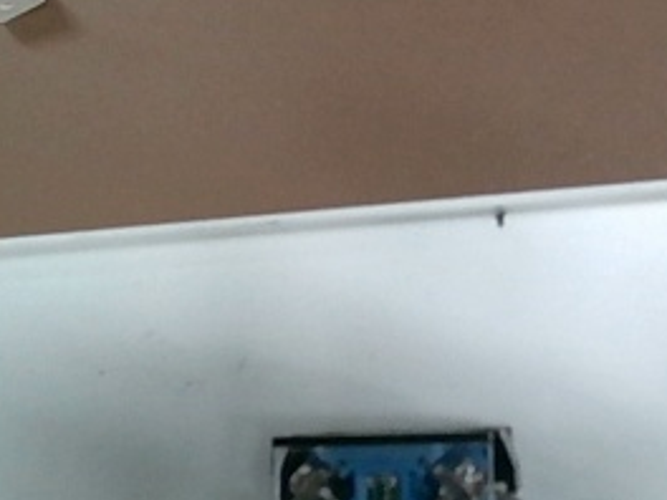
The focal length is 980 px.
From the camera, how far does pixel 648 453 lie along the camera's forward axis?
16.4 cm

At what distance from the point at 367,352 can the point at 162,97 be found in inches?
10.63

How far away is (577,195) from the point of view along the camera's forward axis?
0.555 feet

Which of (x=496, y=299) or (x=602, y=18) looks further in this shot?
(x=602, y=18)

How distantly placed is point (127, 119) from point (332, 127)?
0.09 meters

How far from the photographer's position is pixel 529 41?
382 mm

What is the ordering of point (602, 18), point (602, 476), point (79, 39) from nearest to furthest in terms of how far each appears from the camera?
point (602, 476) < point (602, 18) < point (79, 39)

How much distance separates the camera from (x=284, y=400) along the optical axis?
186mm

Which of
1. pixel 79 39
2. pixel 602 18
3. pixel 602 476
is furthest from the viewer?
pixel 79 39

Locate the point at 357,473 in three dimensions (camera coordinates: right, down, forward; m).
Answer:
(0.004, 0.033, 0.148)

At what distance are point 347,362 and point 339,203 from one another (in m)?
0.22

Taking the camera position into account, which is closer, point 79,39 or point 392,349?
point 392,349

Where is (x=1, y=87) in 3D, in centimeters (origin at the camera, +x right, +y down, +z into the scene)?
(-14.4, -7.2, 44.8)

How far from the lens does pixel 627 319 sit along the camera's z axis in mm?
166

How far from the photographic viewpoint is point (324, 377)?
18.4 cm

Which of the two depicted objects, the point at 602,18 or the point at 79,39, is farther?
the point at 79,39

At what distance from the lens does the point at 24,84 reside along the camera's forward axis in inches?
17.52

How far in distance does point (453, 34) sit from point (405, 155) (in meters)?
0.05

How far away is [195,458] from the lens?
19.2 centimetres

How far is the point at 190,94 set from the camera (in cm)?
42.2

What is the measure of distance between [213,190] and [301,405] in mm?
240

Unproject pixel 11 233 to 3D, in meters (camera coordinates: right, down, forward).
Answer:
(-0.136, -0.008, 0.441)
